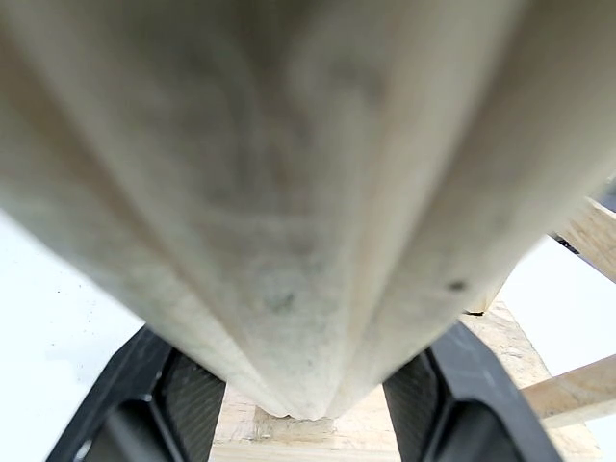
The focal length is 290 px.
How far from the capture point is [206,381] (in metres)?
0.071

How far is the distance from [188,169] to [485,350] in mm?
66

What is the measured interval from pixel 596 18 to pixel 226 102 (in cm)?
3.9

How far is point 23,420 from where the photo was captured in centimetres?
14.8

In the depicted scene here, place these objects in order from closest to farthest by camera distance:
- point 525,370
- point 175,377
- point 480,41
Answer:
point 480,41
point 175,377
point 525,370

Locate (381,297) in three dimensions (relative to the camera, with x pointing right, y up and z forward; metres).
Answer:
(0.013, -0.008, 0.050)

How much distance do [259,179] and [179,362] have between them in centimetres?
4.6

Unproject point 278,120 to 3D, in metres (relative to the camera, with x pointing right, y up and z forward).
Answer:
(-0.003, 0.014, 0.032)

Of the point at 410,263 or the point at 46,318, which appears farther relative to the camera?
the point at 46,318

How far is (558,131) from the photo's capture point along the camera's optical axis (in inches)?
1.30

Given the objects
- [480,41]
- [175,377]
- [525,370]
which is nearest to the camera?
[480,41]

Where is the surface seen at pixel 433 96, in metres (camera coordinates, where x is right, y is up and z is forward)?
(0.014, 0.017, 0.032)

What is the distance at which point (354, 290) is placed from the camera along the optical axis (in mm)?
48

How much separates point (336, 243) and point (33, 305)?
25.5cm

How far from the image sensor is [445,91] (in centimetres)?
3.2

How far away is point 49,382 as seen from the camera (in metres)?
0.165

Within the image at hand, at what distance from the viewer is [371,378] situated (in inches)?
2.75

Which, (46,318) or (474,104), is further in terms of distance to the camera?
(46,318)

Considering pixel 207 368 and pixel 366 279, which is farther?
pixel 207 368

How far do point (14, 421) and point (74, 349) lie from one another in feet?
0.147

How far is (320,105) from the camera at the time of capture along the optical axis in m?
0.032

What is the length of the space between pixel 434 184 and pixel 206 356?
2.16 inches

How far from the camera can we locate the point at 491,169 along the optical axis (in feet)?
0.116
